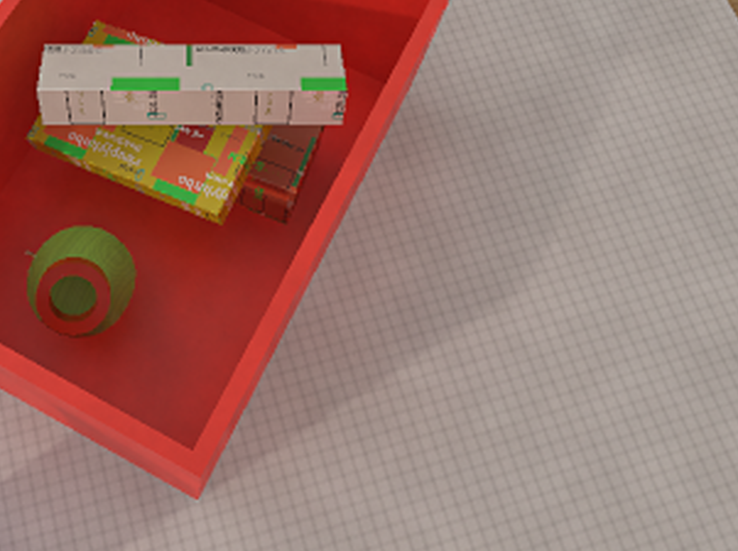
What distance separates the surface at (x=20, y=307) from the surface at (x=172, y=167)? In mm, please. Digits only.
170
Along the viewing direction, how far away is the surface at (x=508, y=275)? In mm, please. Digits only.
758
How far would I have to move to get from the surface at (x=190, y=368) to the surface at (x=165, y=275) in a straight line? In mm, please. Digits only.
75
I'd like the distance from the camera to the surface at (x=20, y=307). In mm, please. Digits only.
676
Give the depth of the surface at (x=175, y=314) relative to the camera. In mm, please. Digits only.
696
